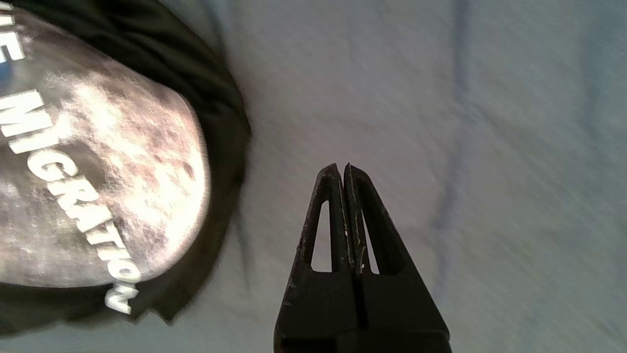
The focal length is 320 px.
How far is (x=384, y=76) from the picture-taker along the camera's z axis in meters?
0.175

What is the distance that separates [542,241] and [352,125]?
0.136 metres

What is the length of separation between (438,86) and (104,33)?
16.4cm

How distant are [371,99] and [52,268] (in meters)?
0.187

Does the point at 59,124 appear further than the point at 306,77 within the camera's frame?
No

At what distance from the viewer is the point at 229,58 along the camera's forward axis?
181 mm

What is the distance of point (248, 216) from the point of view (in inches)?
7.93

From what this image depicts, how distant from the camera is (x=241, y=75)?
0.183 meters

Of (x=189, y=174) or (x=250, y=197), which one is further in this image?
(x=250, y=197)

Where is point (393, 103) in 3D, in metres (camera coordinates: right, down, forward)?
(0.045, -0.042, 0.178)

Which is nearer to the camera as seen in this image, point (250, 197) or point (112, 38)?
point (112, 38)

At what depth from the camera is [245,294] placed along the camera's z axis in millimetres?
218

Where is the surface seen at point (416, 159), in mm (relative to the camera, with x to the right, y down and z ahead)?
(60, -11, 184)

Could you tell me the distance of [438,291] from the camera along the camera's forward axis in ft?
0.671

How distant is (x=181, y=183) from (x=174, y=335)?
0.504 feet

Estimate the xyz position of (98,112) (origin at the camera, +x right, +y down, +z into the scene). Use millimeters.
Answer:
(-89, -27, 129)

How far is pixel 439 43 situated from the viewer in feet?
0.550

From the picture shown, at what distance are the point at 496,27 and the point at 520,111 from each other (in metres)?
0.046

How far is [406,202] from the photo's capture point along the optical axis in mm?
190

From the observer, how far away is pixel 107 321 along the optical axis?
233mm

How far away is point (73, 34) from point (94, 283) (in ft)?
0.392
